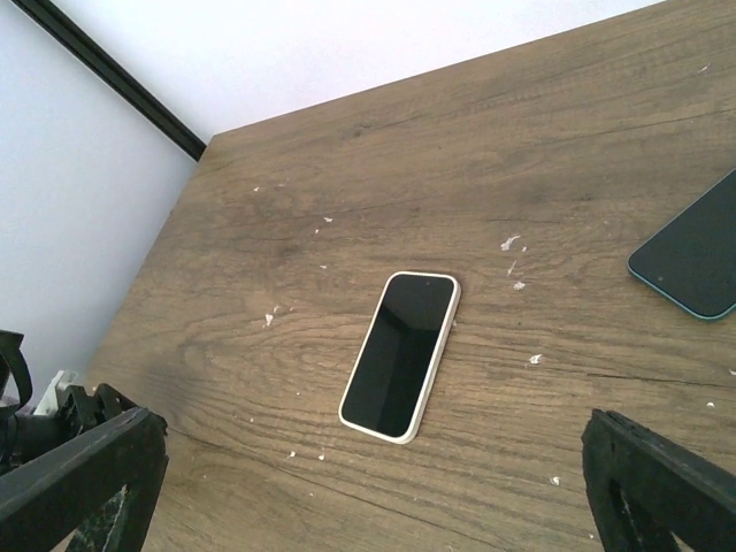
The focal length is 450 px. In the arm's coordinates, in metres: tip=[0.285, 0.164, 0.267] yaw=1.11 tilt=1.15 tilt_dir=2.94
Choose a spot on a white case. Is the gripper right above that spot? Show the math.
White case: at (412, 430)
Going straight down, the gripper lands at: (579, 548)
Gap right in the image: about -0.101 m
Gap up in the image: about 0.084 m
Image right, in the arm's axes = (cos(yaw), sin(yaw)) = (cos(1.11), sin(1.11)) = (0.445, 0.896)
Image up, in the arm's axes = (-sin(yaw), cos(yaw)) = (-0.896, 0.445)
Move = gap right * image right + gap up * image up = -0.101 * (0.445, 0.896) + 0.084 * (-0.896, 0.445) = (-0.120, -0.053) m
Goal = tip + move = (0.285, 0.164) + (-0.120, -0.053) = (0.165, 0.111) m
Distance to move = sqrt((-0.120)^2 + (-0.053)^2) = 0.131 m
Lined up (within 0.02 m)? 0.131 >= 0.02, so no
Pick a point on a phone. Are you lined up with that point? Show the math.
Phone: at (386, 391)
Going straight down, the gripper lands at: (579, 548)
Gap right in the image: about -0.121 m
Gap up in the image: about 0.120 m
Image right, in the arm's axes = (cos(yaw), sin(yaw)) = (cos(1.11), sin(1.11)) = (0.445, 0.896)
Image up, in the arm's axes = (-sin(yaw), cos(yaw)) = (-0.896, 0.445)
Move = gap right * image right + gap up * image up = -0.121 * (0.445, 0.896) + 0.120 * (-0.896, 0.445) = (-0.161, -0.055) m
Goal = tip + move = (0.285, 0.164) + (-0.161, -0.055) = (0.124, 0.109) m
Distance to move = sqrt((-0.161)^2 + (-0.055)^2) = 0.170 m
Lined up (within 0.02 m)? 0.170 >= 0.02, so no
